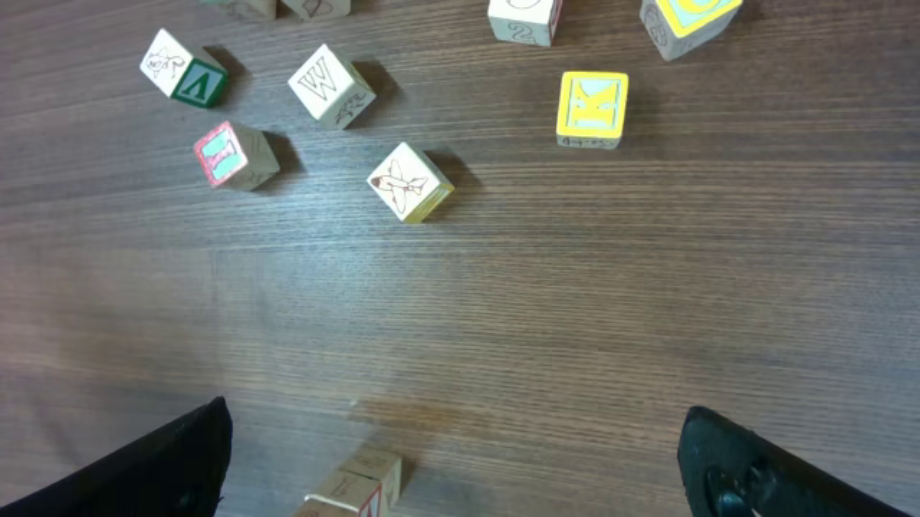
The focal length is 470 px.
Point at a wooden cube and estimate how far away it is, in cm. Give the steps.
Pixel: (334, 92)
Edge pixels: (309, 110), (353, 66)
Span in the image = sqrt((353 - 309)^2 + (110 - 66)^2) = 62 px
Real span ≈ 3.4 cm
Distance = focal length * real span / span in the image = 470 * 3.4 / 62 = 25.8 cm
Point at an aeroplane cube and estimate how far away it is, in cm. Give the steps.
Pixel: (187, 72)
Edge pixels: (170, 96), (195, 52)
Span in the image = sqrt((195 - 170)^2 + (96 - 52)^2) = 51 px
Real span ≈ 3.1 cm
Distance = focal length * real span / span in the image = 470 * 3.1 / 51 = 28.6 cm
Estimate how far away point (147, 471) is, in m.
0.070
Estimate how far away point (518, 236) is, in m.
0.260
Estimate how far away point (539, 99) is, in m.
0.254
